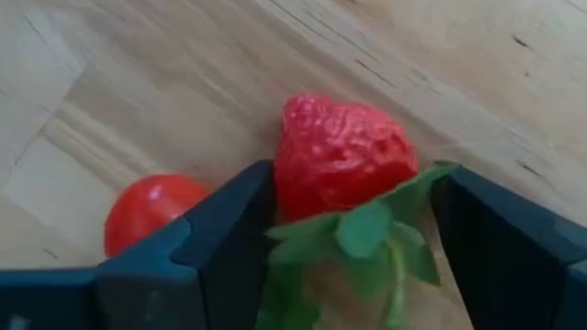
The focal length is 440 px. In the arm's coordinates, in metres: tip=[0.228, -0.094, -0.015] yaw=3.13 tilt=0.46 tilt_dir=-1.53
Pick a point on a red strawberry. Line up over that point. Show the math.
Red strawberry: pixel (344, 158)
Where the gripper would land: (359, 178)
Gap right in the image ≈ -0.004 m
Gap up in the image ≈ 0.005 m
Image right, in the arm's axes = (cos(yaw), sin(yaw)) = (cos(3.13), sin(3.13)) = (-1.000, 0.012)
Image up, in the arm's axes = (-sin(yaw), cos(yaw)) = (-0.012, -1.000)
Move = gap right × image right + gap up × image up = -0.004 × (-1.000, 0.012) + 0.005 × (-0.012, -1.000) = (0.004, -0.005) m
Target = tip + move = (0.228, -0.094) + (0.004, -0.005) = (0.232, -0.099) m
Length of the move = √(0.004² + (-0.005)²) = 0.006 m
Already lined up (within 0.02 m)? 0.006 < 0.02, so yes
